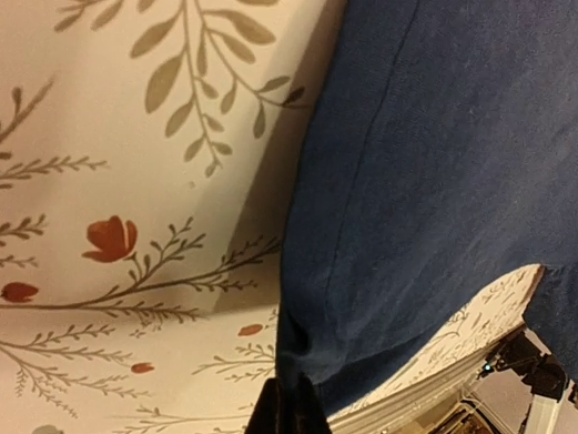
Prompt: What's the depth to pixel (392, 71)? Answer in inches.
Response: 3.1 in.

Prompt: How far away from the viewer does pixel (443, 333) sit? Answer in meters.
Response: 0.258 m.

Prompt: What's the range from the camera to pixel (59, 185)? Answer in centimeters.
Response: 6.1 cm.

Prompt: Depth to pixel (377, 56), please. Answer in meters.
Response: 0.076 m.

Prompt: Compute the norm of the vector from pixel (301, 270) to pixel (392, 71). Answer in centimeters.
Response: 5.5 cm.

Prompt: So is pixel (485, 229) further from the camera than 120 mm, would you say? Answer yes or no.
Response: Yes.

